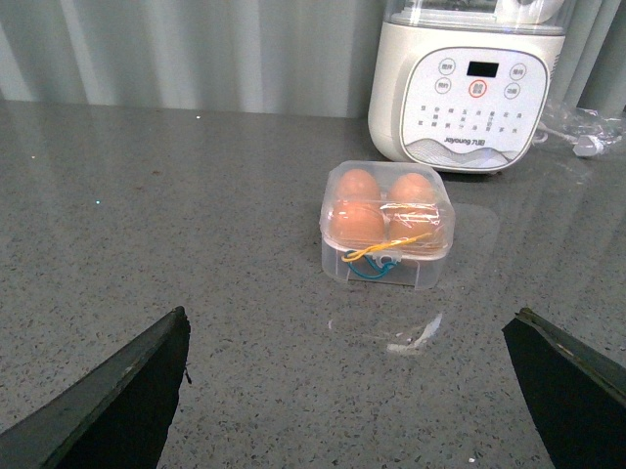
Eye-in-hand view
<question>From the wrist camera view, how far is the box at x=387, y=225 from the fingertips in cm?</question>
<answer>about 19.2 centimeters</answer>
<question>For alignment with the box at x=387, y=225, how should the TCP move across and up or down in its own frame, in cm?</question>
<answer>4.6 centimeters right / 6.4 centimeters down</answer>
